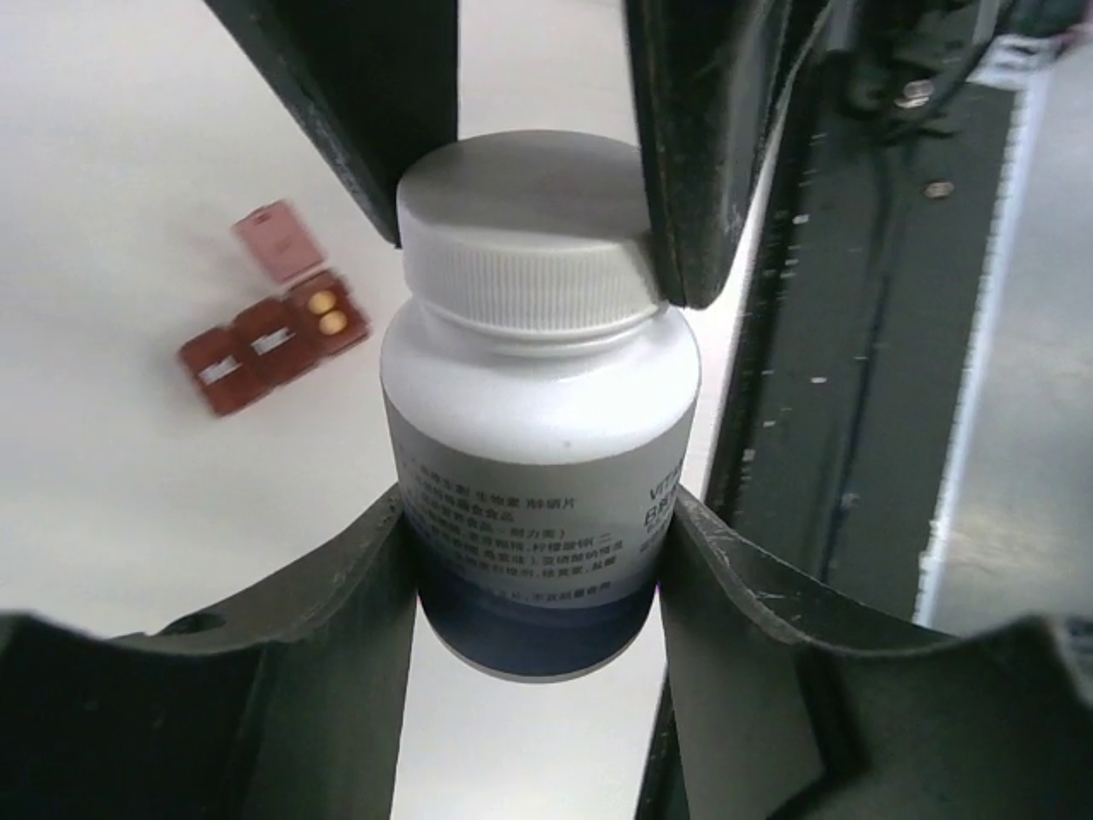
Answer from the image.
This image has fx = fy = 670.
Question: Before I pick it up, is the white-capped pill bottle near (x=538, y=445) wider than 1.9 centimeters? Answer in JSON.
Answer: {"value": true}

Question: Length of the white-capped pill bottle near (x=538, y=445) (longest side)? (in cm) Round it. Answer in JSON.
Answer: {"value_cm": 10}

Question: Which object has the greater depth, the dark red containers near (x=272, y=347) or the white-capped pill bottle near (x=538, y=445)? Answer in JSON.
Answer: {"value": "dark red containers"}

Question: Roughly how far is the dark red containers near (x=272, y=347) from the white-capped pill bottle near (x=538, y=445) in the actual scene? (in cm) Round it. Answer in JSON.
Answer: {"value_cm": 27}

